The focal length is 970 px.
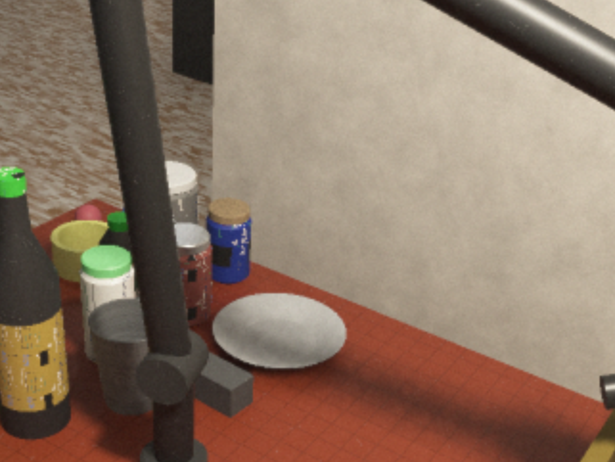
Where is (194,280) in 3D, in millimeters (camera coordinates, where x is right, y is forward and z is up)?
(-143, 1241, -64)

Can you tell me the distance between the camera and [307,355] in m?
1.233

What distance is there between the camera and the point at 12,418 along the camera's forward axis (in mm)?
1057

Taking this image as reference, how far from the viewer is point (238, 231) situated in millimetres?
1335

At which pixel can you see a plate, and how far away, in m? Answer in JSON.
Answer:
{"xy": [278, 330], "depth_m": 1.278}

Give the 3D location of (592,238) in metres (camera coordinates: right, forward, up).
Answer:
(0.435, 1.467, -0.011)

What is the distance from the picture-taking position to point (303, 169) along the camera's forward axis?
1731 millimetres

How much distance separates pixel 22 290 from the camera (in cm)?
98.0

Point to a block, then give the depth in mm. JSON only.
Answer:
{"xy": [225, 386], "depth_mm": 1104}

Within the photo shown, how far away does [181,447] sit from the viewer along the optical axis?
3.224 ft

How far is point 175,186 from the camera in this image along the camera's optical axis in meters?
1.327

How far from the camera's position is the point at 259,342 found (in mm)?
1252
